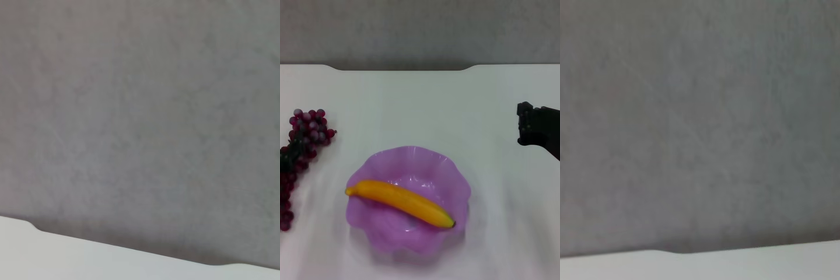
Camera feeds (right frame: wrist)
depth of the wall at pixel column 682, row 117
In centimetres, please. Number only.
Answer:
54
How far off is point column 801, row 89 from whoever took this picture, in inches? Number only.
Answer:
23
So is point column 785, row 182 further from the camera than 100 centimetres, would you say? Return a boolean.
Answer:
False
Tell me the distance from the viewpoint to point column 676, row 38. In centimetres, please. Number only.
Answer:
51
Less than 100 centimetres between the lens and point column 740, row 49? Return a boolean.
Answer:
True
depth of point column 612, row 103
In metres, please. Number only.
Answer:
0.51
